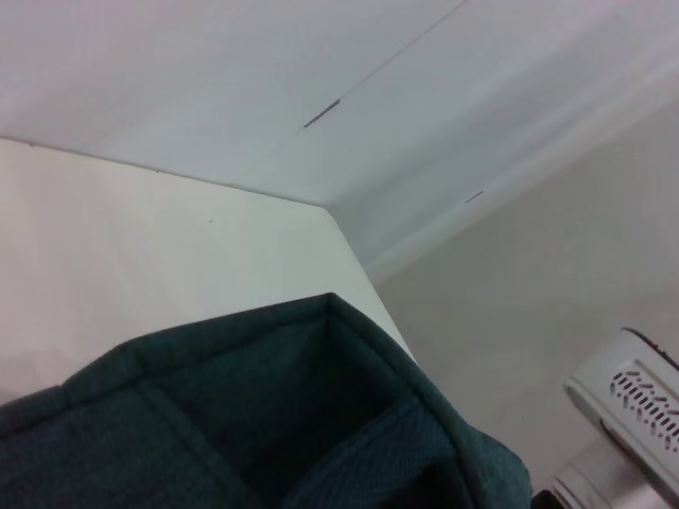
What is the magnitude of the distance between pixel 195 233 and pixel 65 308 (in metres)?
0.19

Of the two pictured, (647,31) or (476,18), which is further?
(647,31)

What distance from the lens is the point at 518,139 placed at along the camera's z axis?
1.10 metres

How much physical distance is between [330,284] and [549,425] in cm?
111.3

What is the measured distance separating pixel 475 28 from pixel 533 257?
109.5 cm

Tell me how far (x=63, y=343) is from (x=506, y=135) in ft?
2.71

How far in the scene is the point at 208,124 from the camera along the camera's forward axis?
0.54 m

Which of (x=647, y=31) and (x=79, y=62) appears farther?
(x=647, y=31)

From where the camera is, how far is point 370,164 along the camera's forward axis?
0.83 m

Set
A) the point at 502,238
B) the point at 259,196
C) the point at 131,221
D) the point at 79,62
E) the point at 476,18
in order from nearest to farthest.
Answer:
1. the point at 79,62
2. the point at 131,221
3. the point at 476,18
4. the point at 259,196
5. the point at 502,238

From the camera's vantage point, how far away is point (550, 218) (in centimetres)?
161.5

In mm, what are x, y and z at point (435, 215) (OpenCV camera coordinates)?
(211, -87, 1329)

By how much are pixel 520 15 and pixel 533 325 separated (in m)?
1.12

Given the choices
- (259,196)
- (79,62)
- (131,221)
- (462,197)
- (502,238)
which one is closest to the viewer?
(79,62)

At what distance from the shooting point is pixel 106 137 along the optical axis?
1.576 ft

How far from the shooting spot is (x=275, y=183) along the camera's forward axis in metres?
0.73

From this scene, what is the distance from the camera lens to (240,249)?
0.62 metres

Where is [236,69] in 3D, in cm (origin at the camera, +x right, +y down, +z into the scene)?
(-7.2, -14.1, 48.6)

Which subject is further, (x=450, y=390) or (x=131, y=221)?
(x=450, y=390)

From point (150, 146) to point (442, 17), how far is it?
0.911 ft

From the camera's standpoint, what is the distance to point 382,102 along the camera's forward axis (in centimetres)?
67.3

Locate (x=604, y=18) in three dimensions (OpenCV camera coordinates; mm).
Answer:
(317, -281, 765)

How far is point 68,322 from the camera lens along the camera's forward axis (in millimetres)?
380
